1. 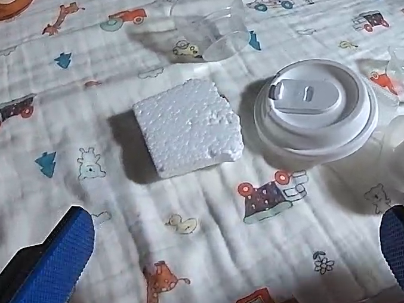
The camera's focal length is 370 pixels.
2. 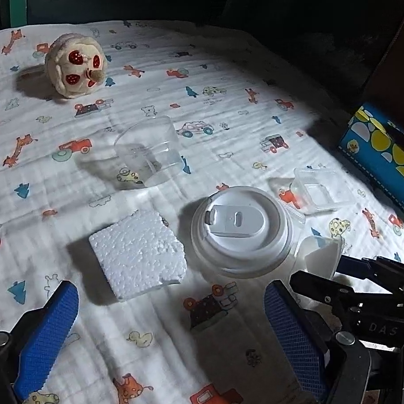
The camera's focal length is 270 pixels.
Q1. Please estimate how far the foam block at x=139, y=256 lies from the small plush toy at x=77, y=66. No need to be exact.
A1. 251 mm

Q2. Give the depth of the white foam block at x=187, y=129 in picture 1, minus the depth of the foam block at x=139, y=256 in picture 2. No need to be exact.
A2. 37 mm

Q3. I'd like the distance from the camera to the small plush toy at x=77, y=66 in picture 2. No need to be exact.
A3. 292 mm

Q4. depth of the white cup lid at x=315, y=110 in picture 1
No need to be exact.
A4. 255 mm

